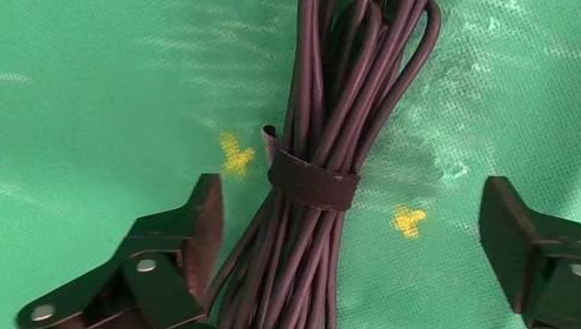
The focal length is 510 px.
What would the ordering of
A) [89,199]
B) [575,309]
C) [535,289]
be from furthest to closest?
[89,199], [535,289], [575,309]

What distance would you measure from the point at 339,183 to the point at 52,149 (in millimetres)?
105

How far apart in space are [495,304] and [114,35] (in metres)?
0.163

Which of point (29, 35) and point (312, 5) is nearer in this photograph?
point (312, 5)

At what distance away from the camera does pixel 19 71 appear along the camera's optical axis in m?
0.181

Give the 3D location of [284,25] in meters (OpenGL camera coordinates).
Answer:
(-0.002, 0.045, -0.167)

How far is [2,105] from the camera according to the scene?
18.4 cm

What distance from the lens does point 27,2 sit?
0.573 ft

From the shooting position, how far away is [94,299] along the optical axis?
10.7 cm

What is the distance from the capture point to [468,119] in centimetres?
16.9

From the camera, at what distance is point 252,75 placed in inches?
6.80

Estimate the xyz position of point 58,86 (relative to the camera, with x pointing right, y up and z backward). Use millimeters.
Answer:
(-79, 27, -180)

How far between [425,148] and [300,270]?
5.8 centimetres

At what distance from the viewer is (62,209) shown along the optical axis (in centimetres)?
19.1

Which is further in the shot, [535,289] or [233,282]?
[233,282]

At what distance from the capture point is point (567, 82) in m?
0.161

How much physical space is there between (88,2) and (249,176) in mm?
78
